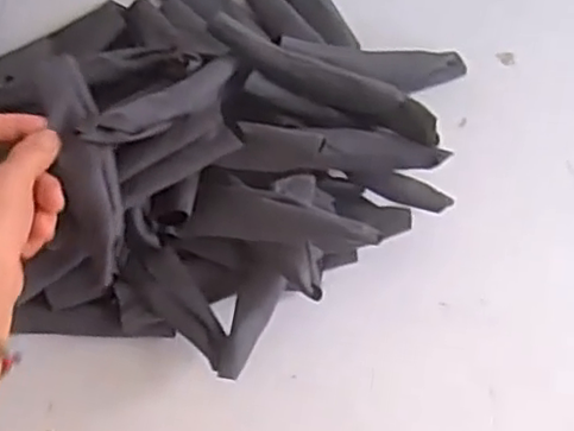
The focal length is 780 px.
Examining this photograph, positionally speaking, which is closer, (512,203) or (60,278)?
(60,278)

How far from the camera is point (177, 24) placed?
652mm

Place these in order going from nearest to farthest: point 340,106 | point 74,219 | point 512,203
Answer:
point 74,219, point 340,106, point 512,203

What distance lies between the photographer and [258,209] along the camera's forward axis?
523 millimetres

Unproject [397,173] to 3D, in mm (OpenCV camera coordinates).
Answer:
(78, -29, 558)

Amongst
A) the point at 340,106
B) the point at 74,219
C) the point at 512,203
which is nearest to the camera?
the point at 74,219

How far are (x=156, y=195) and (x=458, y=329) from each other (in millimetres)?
241

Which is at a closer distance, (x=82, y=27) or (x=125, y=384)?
(x=125, y=384)

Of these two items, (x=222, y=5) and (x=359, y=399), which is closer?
(x=359, y=399)

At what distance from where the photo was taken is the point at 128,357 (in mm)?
580

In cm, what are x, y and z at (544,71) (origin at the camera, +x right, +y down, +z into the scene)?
(21.2, -11.8, 65.6)

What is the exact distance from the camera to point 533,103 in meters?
0.650

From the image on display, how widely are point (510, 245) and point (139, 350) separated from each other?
293 millimetres

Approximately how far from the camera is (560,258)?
60.9 cm

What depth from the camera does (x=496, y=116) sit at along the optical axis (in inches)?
25.44

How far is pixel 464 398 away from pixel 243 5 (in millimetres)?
370

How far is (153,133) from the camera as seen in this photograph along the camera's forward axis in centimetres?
50.6

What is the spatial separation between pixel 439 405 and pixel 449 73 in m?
0.263

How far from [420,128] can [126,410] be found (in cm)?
29.2

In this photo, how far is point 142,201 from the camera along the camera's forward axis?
52.2 cm

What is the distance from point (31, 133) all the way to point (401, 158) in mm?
250

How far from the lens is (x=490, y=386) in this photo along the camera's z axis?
1.867ft

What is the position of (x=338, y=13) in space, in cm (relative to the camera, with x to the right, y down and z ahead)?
(4.3, -17.3, 67.6)
